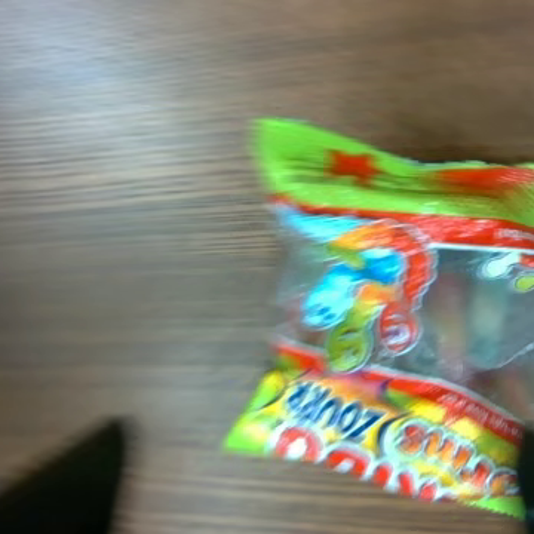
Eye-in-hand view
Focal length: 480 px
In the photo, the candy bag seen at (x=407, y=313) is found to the right of the gripper.
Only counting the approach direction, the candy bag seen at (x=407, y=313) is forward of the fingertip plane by 0.078 meters.
